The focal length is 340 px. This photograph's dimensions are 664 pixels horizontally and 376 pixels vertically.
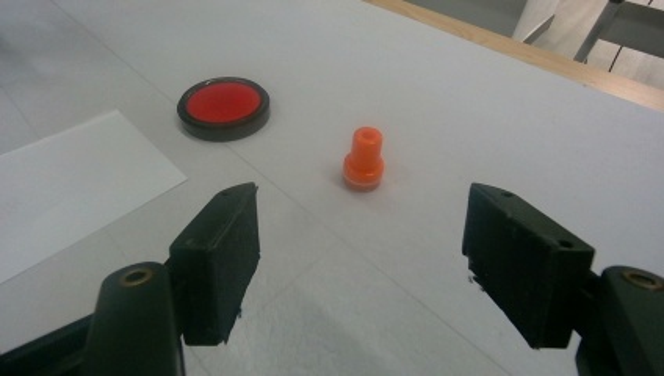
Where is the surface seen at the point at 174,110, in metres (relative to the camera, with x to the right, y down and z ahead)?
(-0.125, -0.062, 0.271)

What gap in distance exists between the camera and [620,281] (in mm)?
62

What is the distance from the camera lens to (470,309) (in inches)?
6.73

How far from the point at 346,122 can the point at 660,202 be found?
22.1cm

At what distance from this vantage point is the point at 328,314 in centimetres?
16.6

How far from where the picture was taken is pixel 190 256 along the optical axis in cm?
6.6

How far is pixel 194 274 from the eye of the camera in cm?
6.7

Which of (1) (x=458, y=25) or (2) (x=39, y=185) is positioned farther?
(1) (x=458, y=25)

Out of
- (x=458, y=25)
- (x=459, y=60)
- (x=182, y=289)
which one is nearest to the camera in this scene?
(x=182, y=289)

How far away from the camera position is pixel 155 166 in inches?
9.00

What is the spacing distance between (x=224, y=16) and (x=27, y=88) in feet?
0.688

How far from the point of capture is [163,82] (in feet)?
0.979

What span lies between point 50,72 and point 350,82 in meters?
0.268

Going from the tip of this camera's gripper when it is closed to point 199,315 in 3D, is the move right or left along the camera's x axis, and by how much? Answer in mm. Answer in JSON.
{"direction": "left", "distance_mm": 36}

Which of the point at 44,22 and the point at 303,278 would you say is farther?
the point at 44,22

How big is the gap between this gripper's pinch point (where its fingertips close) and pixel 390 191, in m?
0.114

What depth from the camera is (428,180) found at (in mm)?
230

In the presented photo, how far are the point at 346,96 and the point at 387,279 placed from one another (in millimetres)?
173

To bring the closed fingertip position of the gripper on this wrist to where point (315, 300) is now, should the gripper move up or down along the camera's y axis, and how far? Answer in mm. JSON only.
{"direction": "down", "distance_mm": 50}

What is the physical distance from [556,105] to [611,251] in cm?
15.6

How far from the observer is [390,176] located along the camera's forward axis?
0.760ft

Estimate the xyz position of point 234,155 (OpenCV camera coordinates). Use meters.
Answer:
(-0.068, -0.022, 0.239)

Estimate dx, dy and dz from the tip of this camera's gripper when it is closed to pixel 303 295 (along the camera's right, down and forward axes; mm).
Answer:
(-23, 48, 60)

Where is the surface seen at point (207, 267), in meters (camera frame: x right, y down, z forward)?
(-0.024, 0.016, 0.067)

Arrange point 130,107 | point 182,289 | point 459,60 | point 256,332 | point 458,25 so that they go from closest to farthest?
point 182,289
point 256,332
point 130,107
point 459,60
point 458,25

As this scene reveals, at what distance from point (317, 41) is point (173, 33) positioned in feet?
0.510
